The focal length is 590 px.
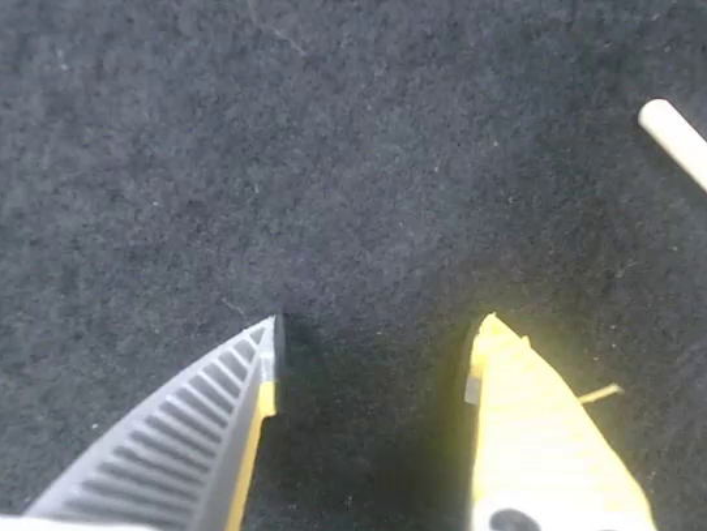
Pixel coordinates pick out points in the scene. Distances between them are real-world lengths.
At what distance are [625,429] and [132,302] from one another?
11.4cm

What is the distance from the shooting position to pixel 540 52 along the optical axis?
120 millimetres

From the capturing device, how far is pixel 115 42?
11.2 cm

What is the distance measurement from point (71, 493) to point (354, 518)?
77 mm

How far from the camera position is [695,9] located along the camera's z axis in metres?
0.121

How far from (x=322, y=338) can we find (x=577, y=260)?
0.058 meters

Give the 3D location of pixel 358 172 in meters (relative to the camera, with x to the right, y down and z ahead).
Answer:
(0.001, -0.019, 0.121)

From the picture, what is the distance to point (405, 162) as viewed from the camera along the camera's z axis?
4.79 inches

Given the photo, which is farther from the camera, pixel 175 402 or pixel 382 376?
pixel 382 376

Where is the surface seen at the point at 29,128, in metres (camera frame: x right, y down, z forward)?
(-0.063, -0.027, 0.113)

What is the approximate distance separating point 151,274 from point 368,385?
5.2 cm

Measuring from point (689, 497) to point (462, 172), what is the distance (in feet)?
0.316

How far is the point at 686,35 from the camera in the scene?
12.2 centimetres

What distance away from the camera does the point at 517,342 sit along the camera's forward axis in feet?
0.382

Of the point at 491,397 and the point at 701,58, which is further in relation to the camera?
the point at 701,58

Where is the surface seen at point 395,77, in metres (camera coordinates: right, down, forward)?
(0.008, -0.037, 0.118)

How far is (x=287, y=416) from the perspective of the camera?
131mm

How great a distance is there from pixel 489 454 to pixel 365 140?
64 mm

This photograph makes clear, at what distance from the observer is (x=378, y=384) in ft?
0.431

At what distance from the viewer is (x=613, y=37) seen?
0.120 metres

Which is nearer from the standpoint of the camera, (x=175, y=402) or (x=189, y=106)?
(x=175, y=402)
